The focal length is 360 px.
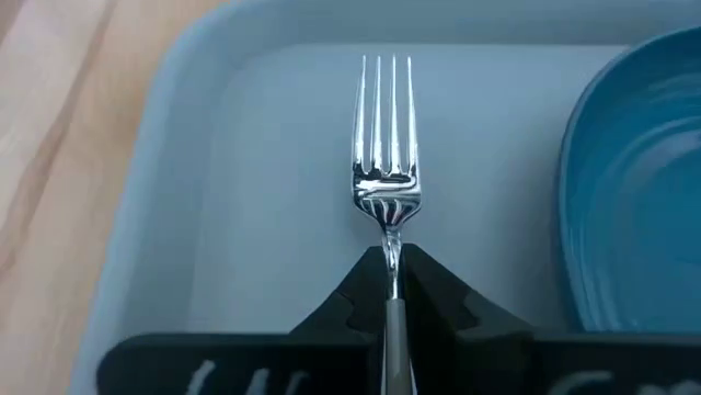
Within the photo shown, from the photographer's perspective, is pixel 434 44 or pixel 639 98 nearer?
pixel 639 98

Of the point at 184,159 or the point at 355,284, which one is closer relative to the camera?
the point at 355,284

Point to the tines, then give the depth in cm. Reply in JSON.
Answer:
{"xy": [394, 121], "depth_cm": 13.6}

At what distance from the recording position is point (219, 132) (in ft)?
0.50

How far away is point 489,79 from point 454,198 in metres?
0.07

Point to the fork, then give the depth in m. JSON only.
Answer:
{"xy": [386, 192], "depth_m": 0.120}

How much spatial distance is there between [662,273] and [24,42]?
29.8cm

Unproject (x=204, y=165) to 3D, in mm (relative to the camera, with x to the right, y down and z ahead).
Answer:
(-59, -13, 141)

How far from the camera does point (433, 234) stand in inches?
5.32

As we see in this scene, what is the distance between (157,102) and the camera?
0.13m

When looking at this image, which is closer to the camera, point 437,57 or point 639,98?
point 639,98

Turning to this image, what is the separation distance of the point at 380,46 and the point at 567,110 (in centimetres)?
9.7

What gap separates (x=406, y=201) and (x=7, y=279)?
138 mm

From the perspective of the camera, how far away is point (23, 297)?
11.7 cm

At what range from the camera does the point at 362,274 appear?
3.22 inches

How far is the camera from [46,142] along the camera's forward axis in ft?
0.48

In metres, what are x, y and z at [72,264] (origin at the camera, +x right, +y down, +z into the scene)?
(-0.098, 0.023, 0.123)

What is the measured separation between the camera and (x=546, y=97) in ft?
0.57

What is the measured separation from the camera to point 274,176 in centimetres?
14.4
